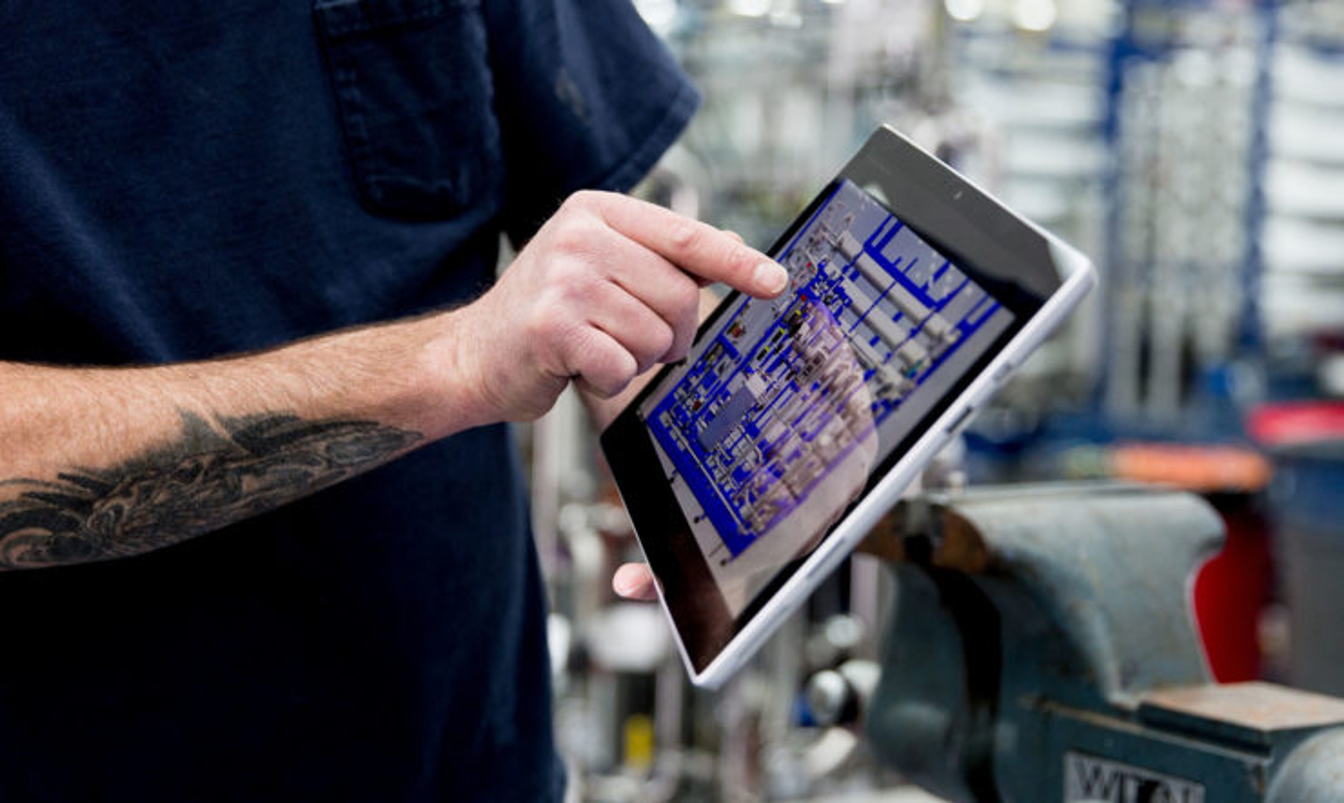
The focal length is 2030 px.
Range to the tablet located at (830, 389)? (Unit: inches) 35.1
